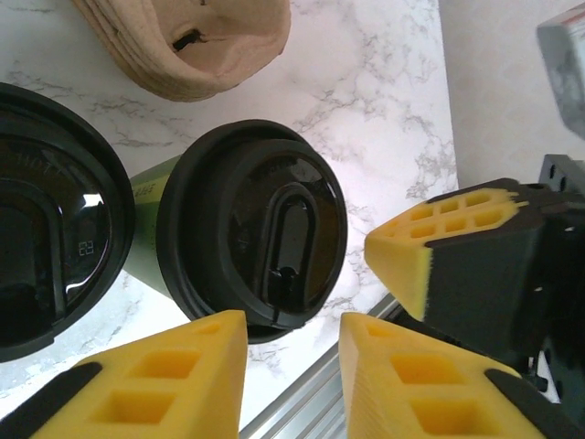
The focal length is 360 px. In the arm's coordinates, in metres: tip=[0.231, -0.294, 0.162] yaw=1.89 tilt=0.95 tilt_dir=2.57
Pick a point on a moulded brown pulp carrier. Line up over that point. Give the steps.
Moulded brown pulp carrier: pixel (184, 37)
Spot straight below the gripper: (218, 308)
Gap right in the picture ≈ 0.033 m (as if seen from straight overhead; perspective puts the point's pixel left of the landing spot)
Gap up in the picture ≈ 0.134 m
Picture right, in the arm's axes = (cos(yaw), sin(yaw)) = (cos(1.89), sin(1.89)) = (-0.314, 0.949)
Picture up, in the arm's axes = (-sin(yaw), cos(yaw)) = (-0.949, -0.314)
Move = gap right * picture right + gap up * picture up = 0.033 * (-0.314, 0.949) + 0.134 * (-0.949, -0.314) = (-0.138, -0.011) m
Target = tip + move = (0.231, -0.294) + (-0.138, -0.011) = (0.093, -0.305) m
Distance to move = sqrt((-0.138)^2 + (-0.011)^2) = 0.138 m
Lined up to begin with (within 0.02 m)? 0.138 >= 0.02, so no
